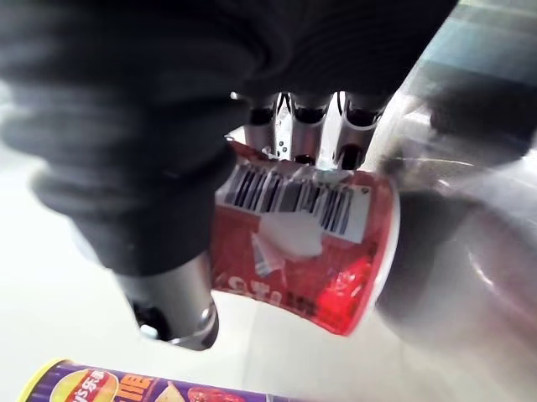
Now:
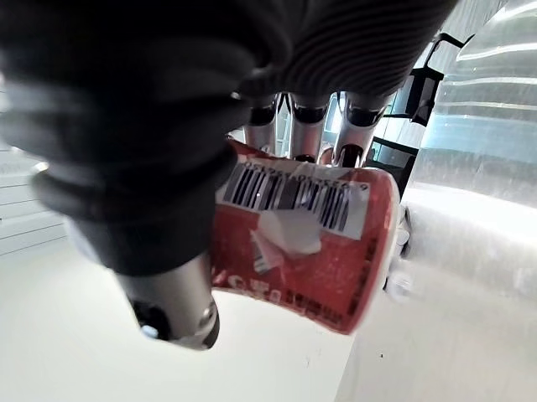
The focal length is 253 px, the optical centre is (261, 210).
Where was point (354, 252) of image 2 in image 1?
moved
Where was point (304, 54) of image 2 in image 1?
on the gripper
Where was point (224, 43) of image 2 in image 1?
on the gripper
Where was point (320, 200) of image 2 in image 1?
moved
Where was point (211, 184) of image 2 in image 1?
on the gripper
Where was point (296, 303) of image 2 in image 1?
on the gripper
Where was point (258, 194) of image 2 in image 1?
moved
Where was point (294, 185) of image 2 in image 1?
moved
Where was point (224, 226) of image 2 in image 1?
moved
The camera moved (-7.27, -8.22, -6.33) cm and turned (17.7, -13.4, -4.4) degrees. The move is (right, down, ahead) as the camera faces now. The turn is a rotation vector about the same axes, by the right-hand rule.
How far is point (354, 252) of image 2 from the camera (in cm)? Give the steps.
Same point in image 1: it moved, so can't triangulate
Depth ≈ 8.5 cm
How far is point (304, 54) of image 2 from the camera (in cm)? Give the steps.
Same point in image 1: it moves with the camera, so can't triangulate
Depth ≈ 7.2 cm
